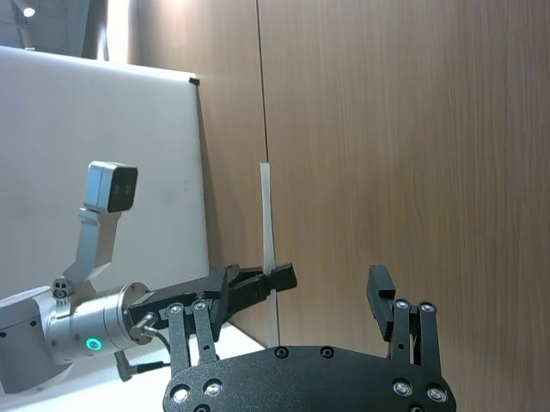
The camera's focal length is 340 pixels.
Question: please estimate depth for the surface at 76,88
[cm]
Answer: The depth is 76.3cm.

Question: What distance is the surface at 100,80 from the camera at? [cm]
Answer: Estimated at 78.9cm.

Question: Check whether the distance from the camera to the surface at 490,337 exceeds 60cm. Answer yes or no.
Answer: No.

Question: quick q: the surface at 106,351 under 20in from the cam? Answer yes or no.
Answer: Yes.

